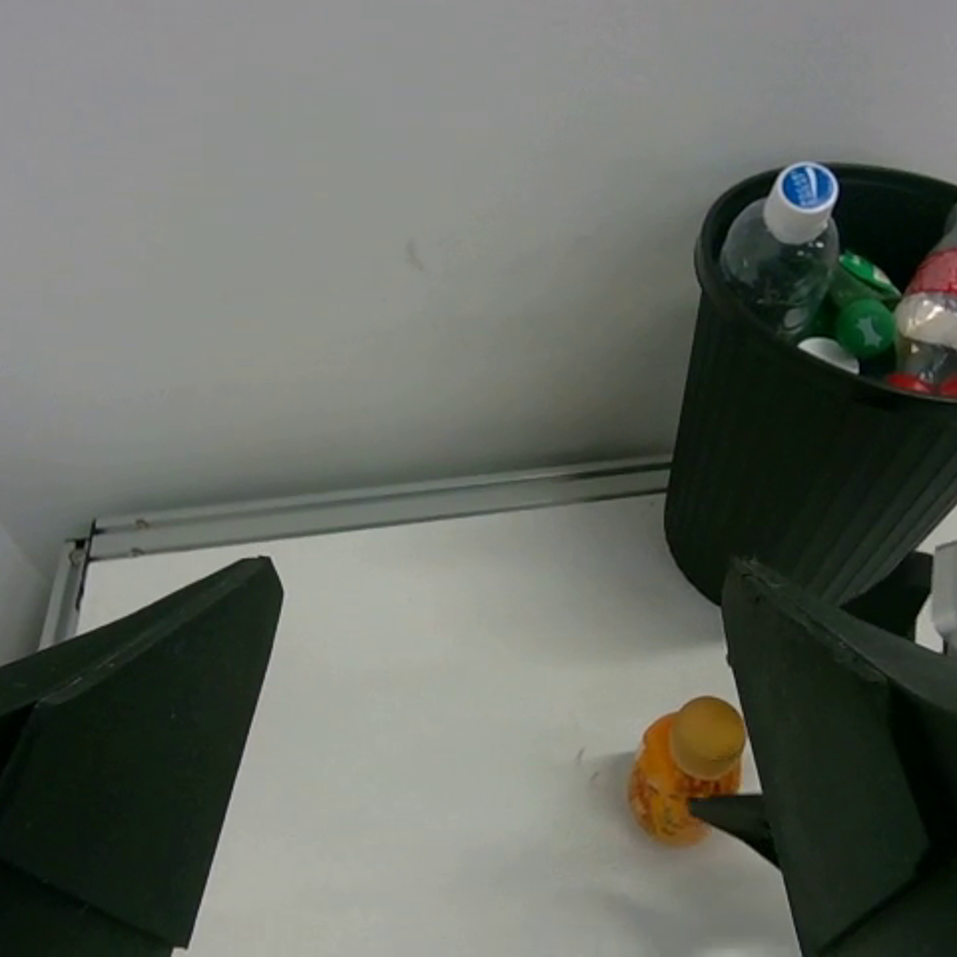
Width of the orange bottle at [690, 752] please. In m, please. about 0.061 m
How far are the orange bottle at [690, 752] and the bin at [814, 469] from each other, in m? about 0.177 m
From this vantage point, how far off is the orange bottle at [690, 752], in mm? about 425 mm
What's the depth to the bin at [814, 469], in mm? about 458 mm
